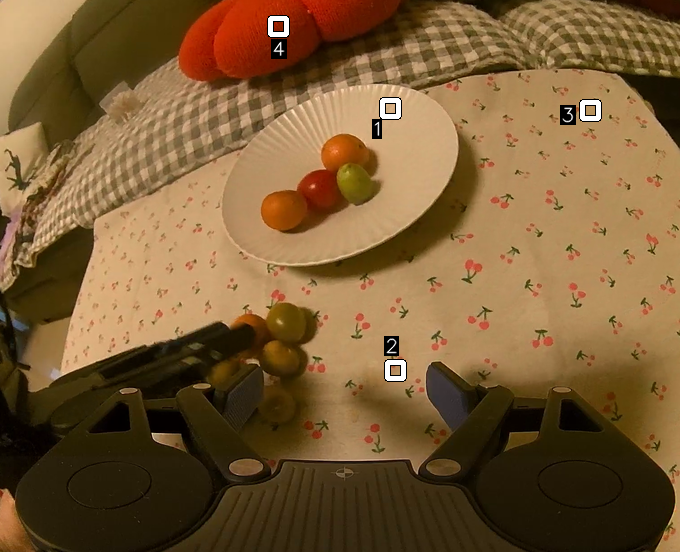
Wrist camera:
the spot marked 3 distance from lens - 23.8 centimeters
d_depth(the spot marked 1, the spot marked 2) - 8.0 centimeters
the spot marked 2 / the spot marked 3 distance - 31.7 centimeters
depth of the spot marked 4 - 29.2 centimeters
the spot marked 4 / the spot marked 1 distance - 16.4 centimeters
